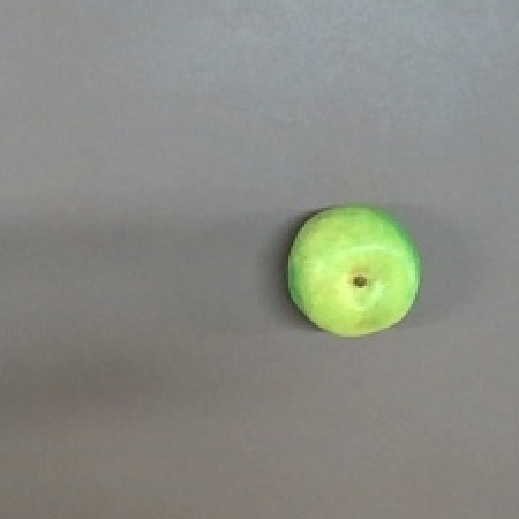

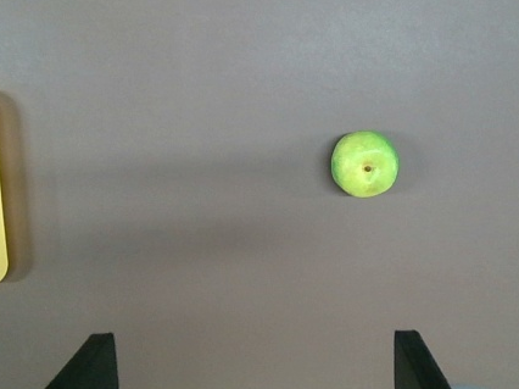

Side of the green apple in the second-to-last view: right.
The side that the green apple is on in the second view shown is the right.
